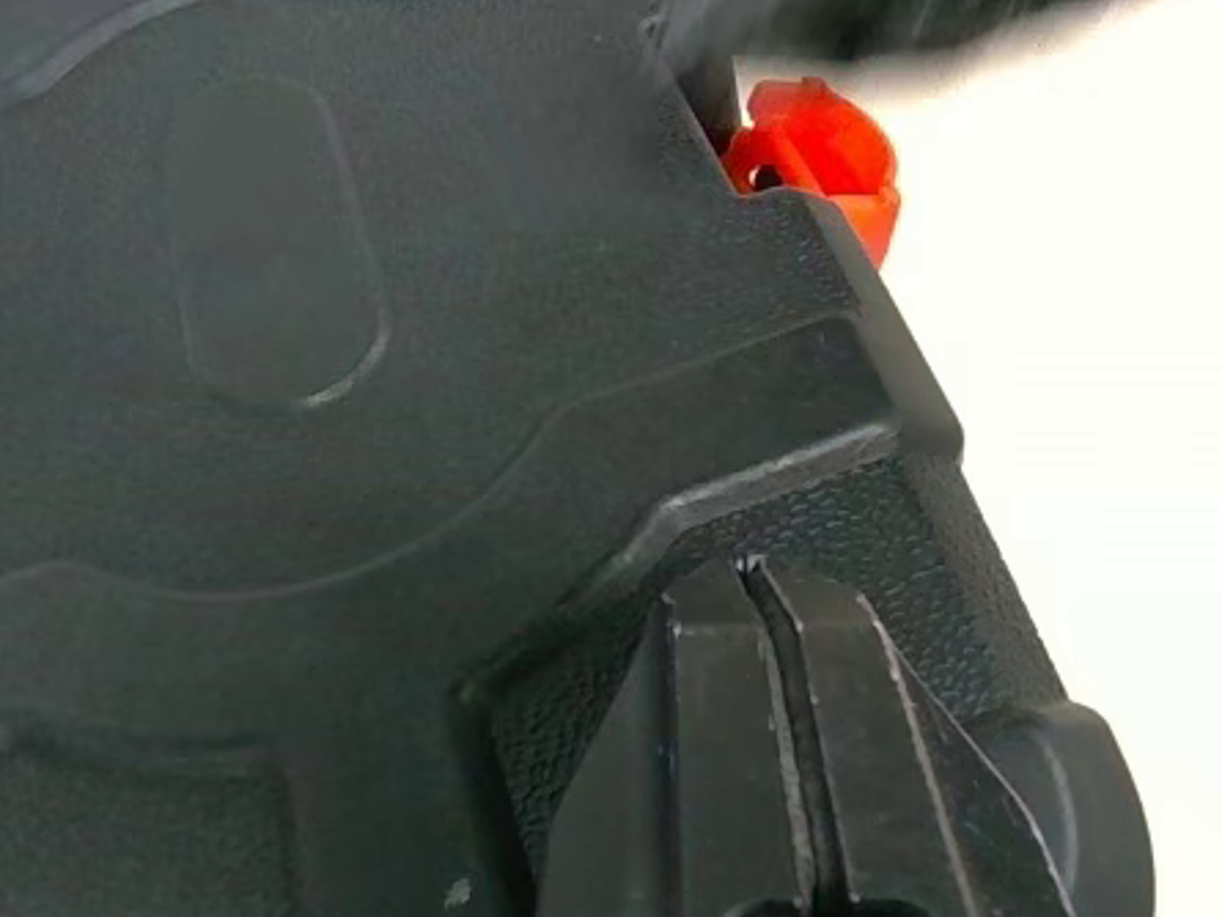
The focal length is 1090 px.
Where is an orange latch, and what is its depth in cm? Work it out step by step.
Location: (816, 157)
Edge pixels: (747, 116), (899, 198)
Size in pixels = √((899 - 747)² + (198 - 116)²) = 173 px
Real size ≈ 2.5 cm
Distance from the camera = focal length · real size / size in pixels = 1090 · 2.5 / 173 = 15.8 cm
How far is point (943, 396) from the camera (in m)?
0.126
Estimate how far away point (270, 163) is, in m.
0.147
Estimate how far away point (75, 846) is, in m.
0.099
